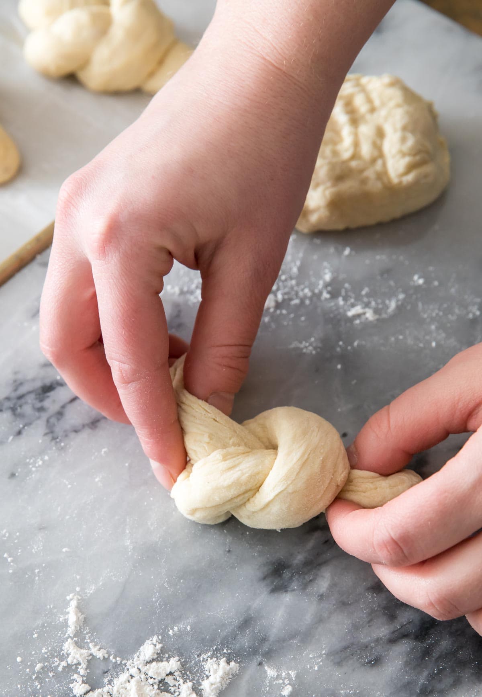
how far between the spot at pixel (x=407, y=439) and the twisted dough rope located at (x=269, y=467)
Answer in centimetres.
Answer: Around 5.7 cm.
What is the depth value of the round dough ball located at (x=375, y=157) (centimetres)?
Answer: Around 48.0 cm.
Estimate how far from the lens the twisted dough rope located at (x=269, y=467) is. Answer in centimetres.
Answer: Around 38.7 cm.
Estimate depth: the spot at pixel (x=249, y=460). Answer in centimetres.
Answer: Around 38.6 cm.
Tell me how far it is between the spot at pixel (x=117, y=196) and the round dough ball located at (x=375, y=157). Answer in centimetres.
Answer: Around 17.5 cm.
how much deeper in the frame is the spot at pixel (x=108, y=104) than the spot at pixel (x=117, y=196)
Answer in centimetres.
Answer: Around 19.2 cm.
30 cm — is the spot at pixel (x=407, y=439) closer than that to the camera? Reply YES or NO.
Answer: NO.
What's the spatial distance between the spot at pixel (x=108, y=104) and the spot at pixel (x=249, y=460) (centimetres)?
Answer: Around 25.6 cm.
